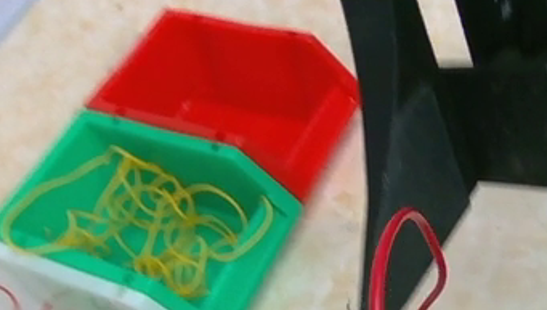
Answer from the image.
Comparing the surface at (406, 87) and the surface at (191, 63), the smaller distance from the camera belongs to the surface at (406, 87).
When the surface at (133, 240) and the surface at (113, 32) are compared by camera distance, the farther is the surface at (113, 32).
Looking at the surface at (344, 126) and the surface at (137, 31), the one further back is the surface at (137, 31).
The 3D distance between the surface at (24, 211) and the surface at (406, 87) comes to 36.8 centimeters.
In this image, the depth of the surface at (24, 211) is roughly 51.2 centimeters.
